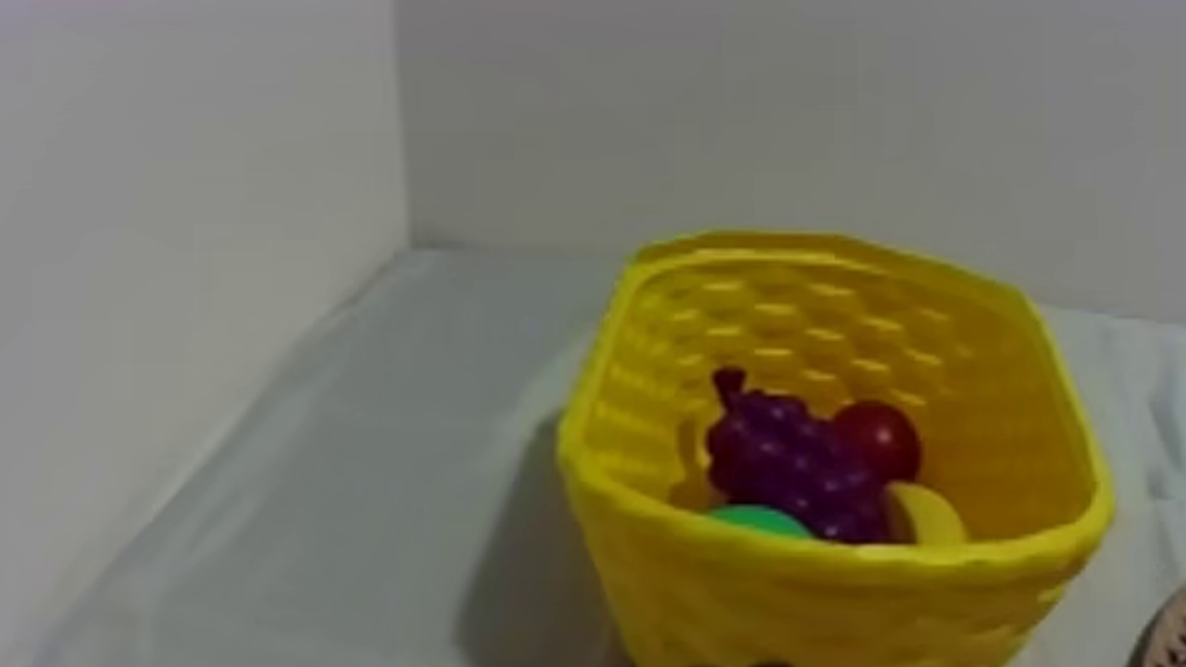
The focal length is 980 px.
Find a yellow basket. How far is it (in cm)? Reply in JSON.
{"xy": [826, 615], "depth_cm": 29.5}
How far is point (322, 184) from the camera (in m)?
0.582
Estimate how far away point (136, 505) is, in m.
0.433
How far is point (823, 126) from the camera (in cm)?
64.2
